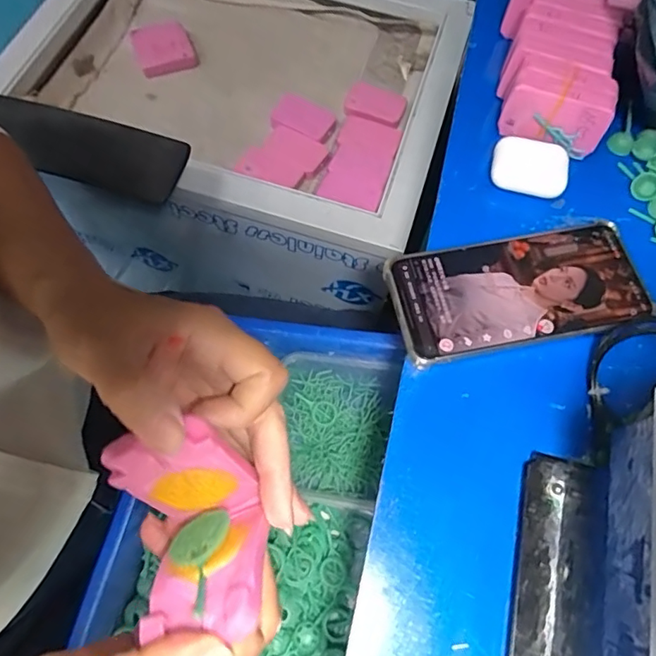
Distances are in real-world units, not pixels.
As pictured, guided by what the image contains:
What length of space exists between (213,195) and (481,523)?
408 mm

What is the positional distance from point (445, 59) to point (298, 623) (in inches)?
25.99

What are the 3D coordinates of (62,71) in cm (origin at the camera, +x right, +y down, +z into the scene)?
(-33.4, -32.2, 66.4)

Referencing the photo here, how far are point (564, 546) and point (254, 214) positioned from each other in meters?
0.415

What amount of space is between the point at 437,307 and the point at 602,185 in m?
0.178

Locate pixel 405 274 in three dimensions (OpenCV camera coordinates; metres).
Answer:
(0.050, -0.035, 0.343)

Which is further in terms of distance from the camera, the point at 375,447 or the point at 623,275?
the point at 375,447

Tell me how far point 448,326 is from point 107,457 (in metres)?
0.207

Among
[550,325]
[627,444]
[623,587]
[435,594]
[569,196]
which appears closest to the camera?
[623,587]

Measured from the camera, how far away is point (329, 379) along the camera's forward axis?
43.9 centimetres

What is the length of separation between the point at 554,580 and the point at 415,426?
10.5 cm

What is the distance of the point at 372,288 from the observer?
24.37 inches

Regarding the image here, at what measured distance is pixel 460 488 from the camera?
30.1cm

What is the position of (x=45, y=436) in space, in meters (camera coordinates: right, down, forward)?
(-0.176, 0.068, 0.330)

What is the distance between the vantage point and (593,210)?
38.5cm

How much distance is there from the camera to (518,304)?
33.4 cm

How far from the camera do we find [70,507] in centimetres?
33.7

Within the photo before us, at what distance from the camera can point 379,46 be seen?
0.719 m

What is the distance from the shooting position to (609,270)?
346 millimetres

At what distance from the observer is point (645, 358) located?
337mm

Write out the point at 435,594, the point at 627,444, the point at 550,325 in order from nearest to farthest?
1. the point at 627,444
2. the point at 435,594
3. the point at 550,325

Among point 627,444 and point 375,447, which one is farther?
point 375,447
